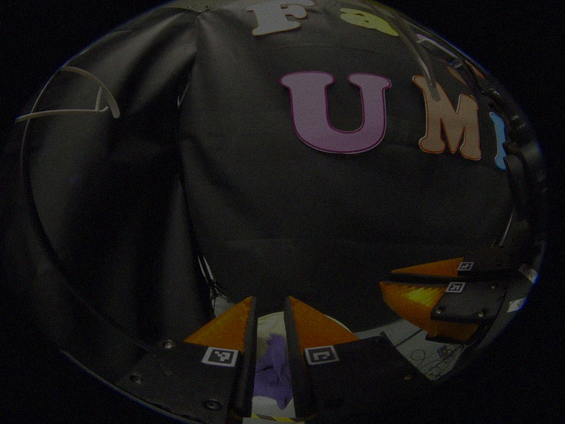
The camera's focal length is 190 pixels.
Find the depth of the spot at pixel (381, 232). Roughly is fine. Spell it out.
fifty-one centimetres
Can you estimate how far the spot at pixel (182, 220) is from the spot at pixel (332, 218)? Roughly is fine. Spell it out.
forty-five centimetres
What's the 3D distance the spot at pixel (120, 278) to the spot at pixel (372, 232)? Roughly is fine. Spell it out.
sixty-eight centimetres
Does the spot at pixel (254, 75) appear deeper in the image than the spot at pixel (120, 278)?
yes
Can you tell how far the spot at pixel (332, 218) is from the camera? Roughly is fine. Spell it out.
fifty-two centimetres
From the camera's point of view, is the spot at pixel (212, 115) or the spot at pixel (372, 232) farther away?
the spot at pixel (372, 232)
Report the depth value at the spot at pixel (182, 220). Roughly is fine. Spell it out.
fifty-two centimetres
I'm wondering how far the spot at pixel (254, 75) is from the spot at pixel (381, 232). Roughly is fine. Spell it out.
sixty-four centimetres
